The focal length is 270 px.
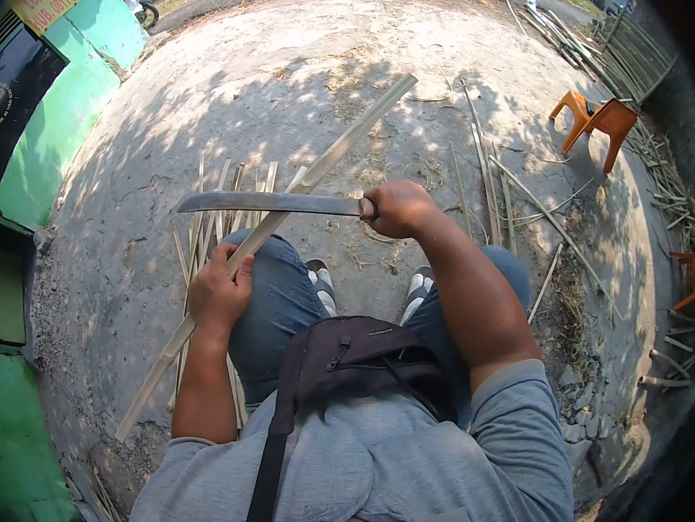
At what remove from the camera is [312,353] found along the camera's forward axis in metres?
0.31

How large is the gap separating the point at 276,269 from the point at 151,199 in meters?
0.89

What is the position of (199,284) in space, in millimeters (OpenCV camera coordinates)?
(-205, 32, 331)

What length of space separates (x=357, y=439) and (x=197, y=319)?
0.876 ft

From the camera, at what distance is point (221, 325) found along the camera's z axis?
332mm

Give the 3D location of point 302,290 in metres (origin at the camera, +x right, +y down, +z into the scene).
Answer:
(-0.073, 0.049, 0.430)

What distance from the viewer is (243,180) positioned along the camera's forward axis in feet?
2.93

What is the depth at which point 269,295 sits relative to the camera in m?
0.39

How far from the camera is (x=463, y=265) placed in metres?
0.31

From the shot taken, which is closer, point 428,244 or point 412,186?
point 428,244

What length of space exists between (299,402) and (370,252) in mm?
603

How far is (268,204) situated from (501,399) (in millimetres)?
399

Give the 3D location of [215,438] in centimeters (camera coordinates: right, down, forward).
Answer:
(-18.6, 25.7, 28.7)

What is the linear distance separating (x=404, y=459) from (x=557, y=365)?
871 mm

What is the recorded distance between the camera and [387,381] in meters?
0.29

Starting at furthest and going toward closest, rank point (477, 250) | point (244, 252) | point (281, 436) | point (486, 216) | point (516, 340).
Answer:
point (486, 216) > point (244, 252) > point (477, 250) > point (516, 340) > point (281, 436)

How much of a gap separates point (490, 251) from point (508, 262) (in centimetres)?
3.7

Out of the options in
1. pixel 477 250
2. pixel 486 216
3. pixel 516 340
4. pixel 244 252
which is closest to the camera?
pixel 516 340

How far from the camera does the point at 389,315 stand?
2.508 feet

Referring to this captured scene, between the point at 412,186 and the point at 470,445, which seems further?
the point at 412,186

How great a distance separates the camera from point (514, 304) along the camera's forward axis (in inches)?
11.42

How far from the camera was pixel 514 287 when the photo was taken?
349 mm

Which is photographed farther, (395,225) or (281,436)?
(395,225)
